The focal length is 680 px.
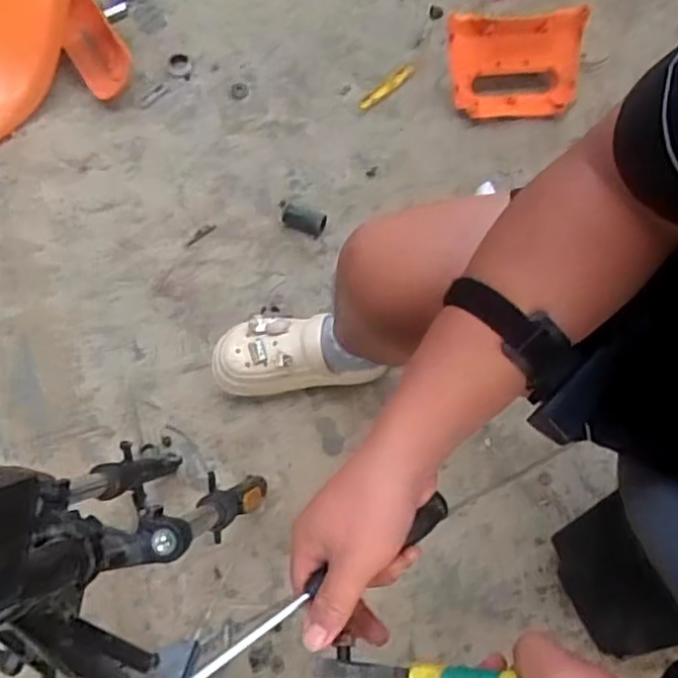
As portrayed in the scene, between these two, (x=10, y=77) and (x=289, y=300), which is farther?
(x=10, y=77)

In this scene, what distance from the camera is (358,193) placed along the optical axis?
4.000 ft

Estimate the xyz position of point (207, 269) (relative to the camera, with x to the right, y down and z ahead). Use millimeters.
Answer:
(-226, -120, 1171)

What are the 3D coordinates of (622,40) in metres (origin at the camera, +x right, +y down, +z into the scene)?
(0.547, -0.575, 1.328)

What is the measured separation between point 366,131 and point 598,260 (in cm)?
95.5

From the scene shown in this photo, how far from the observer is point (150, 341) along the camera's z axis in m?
1.11

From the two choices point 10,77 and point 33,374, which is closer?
point 33,374

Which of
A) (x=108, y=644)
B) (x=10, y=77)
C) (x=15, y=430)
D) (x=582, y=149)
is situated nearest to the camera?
(x=582, y=149)

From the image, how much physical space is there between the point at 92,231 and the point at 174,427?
1.409 feet

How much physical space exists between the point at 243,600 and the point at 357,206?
2.206 ft

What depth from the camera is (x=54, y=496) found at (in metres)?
0.65

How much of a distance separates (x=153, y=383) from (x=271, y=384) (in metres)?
0.20

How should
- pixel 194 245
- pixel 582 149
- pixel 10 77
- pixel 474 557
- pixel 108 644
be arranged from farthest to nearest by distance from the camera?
pixel 10 77 → pixel 194 245 → pixel 474 557 → pixel 108 644 → pixel 582 149

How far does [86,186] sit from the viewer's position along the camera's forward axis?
1.26m

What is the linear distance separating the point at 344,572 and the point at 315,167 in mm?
943

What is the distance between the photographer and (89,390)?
1061 mm

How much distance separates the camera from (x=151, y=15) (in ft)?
4.63

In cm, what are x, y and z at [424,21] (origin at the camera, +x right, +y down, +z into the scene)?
(17.7, -65.8, 142.3)

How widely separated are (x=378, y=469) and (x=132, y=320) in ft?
2.59

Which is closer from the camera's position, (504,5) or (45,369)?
(45,369)

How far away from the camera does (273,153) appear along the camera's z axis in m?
1.26

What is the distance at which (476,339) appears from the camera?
1.426ft

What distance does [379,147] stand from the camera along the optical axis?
4.184ft
